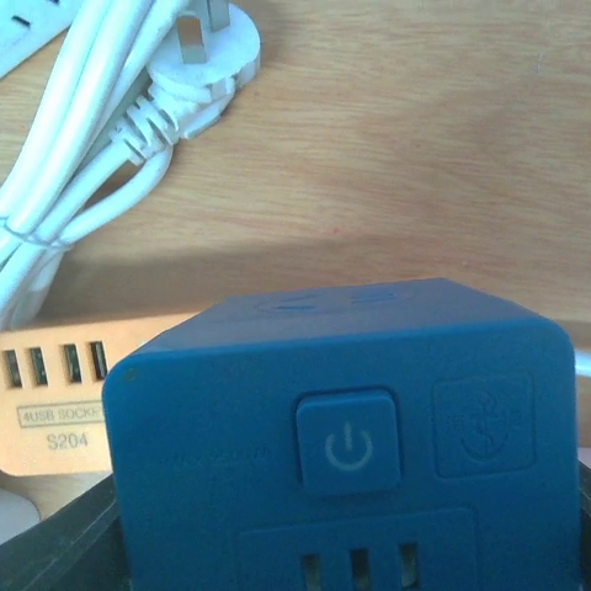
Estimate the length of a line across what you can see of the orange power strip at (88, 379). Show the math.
Physical span ~ 4.8 cm
Edges: (83, 325), (98, 470)
Span in the image = sqrt((98 - 83)**2 + (470 - 325)**2) = 146 px
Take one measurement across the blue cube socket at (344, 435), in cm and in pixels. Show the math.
Physical span ~ 5.8 cm
Edges: (108, 435), (575, 435)
Span in the image = 575 - 108 = 467 px
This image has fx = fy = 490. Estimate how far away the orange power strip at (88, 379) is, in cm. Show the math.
Distance from the camera = focal length * physical span / span in the image = 490 * 4.8 / 146 = 16.1 cm
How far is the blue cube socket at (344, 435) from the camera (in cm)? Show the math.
Distance from the camera = focal length * physical span / span in the image = 490 * 5.8 / 467 = 6.1 cm
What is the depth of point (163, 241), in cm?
17.5
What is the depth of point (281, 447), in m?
0.059
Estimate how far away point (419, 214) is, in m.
0.162
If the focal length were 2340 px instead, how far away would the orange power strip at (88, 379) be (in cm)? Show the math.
Distance from the camera = focal length * physical span / span in the image = 2340 * 4.8 / 146 = 76.9 cm
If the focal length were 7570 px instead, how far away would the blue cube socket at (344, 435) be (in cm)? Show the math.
Distance from the camera = focal length * physical span / span in the image = 7570 * 5.8 / 467 = 94.0 cm
